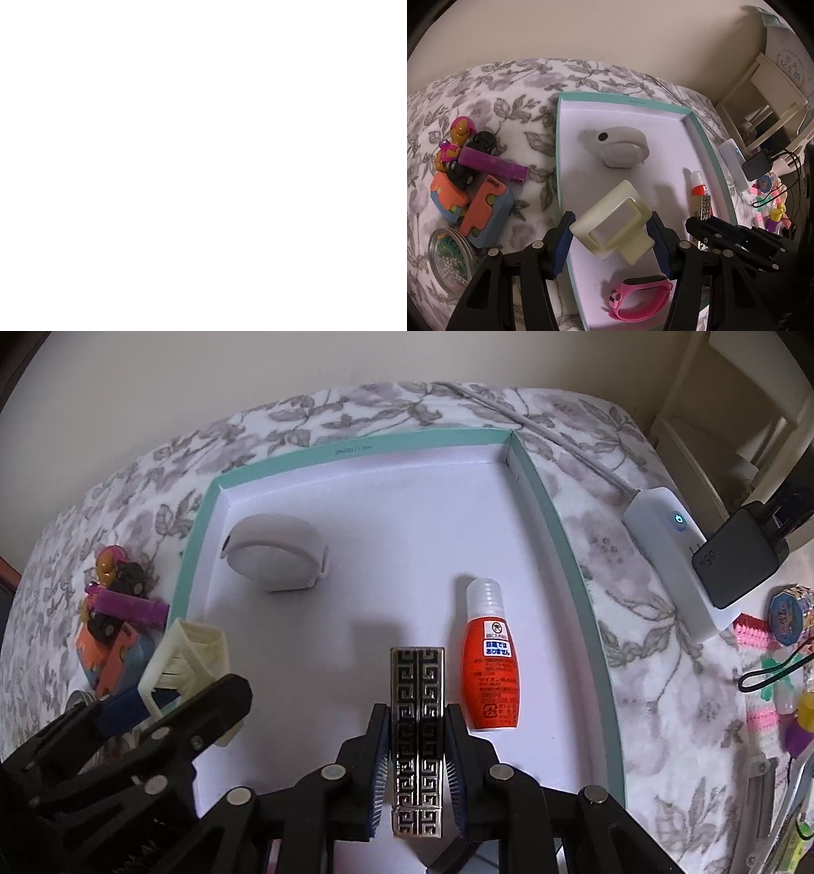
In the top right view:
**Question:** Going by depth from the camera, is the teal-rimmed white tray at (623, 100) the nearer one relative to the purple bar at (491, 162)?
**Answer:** Nope.

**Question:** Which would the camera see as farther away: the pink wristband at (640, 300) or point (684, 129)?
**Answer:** Point (684, 129).

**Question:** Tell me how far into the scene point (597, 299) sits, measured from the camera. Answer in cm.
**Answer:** 12 cm.

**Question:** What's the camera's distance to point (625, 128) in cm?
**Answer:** 15 cm.

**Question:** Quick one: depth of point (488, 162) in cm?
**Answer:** 12 cm.

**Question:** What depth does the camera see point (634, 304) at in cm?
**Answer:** 12 cm.

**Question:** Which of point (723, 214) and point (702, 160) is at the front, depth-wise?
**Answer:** Point (723, 214).

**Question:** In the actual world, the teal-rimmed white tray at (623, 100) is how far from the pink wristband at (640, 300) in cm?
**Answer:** 25 cm.

